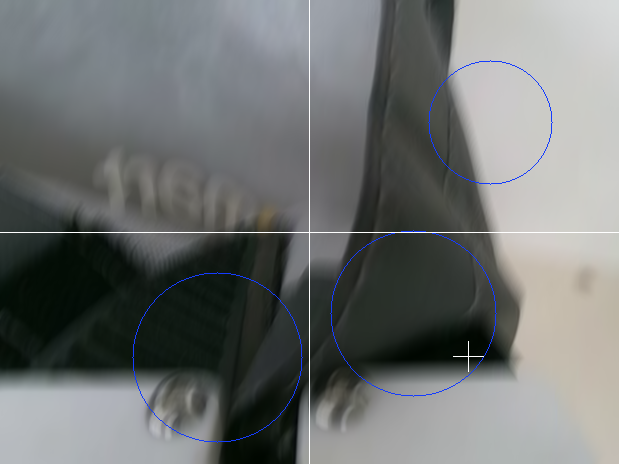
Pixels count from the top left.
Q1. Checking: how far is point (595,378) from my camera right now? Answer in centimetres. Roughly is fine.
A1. Point (595,378) sits about 44 centimetres away.

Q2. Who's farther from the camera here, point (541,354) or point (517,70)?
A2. Point (541,354) is more distant.

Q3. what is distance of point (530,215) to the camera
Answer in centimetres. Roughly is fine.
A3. 46 centimetres or so.

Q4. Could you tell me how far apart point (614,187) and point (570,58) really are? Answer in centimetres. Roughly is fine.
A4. Estimated: 14 centimetres.

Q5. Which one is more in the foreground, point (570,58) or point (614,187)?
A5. Point (570,58), by the look of it.

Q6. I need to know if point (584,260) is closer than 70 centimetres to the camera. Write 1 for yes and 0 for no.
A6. 1

